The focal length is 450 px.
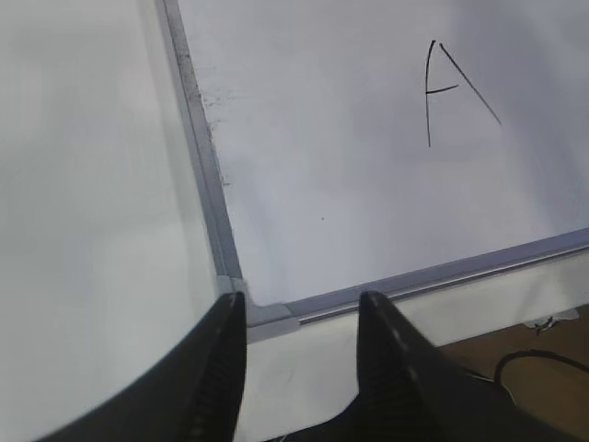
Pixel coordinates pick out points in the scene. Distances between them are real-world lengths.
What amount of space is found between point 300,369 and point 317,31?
0.27 metres

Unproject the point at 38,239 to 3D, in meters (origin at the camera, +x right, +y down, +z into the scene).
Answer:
(-0.169, 0.022, 0.301)

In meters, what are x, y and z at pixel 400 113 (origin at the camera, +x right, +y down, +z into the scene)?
(0.085, -0.074, 0.362)

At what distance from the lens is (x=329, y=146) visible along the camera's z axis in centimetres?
34.4

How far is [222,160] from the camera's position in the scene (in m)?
0.33

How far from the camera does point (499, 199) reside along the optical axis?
34.7cm

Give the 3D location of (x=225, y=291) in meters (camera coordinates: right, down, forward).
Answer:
(-0.045, 0.056, 0.294)

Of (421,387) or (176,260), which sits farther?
(176,260)

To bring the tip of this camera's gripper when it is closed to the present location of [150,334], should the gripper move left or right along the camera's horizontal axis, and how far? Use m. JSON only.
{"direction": "left", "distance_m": 0.094}

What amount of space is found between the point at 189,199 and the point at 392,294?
0.16 meters

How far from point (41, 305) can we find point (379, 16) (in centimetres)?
34.3

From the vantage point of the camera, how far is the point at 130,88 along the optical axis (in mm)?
348

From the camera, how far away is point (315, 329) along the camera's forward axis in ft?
1.01

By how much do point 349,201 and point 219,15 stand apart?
189 mm

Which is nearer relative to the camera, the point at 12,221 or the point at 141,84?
the point at 12,221

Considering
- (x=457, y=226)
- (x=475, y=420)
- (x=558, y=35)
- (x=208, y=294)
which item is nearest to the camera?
(x=475, y=420)

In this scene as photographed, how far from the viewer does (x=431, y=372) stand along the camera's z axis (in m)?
0.08

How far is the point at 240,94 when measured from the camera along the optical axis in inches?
13.80

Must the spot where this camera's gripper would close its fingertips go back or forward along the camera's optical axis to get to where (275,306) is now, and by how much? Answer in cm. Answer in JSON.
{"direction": "forward", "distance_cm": 17.8}

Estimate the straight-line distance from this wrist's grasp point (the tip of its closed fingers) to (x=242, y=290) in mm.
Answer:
182

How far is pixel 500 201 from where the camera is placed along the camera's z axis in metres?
0.35

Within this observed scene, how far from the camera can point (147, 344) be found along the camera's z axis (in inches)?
11.28

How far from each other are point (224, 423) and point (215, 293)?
0.699 feet

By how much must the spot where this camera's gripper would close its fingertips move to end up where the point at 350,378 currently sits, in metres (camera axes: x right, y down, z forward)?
(0.034, 0.079, 0.182)

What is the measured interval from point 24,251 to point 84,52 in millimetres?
160

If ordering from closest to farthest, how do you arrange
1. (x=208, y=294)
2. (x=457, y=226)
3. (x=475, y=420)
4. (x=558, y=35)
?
(x=475, y=420) → (x=208, y=294) → (x=457, y=226) → (x=558, y=35)

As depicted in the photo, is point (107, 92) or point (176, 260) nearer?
point (176, 260)
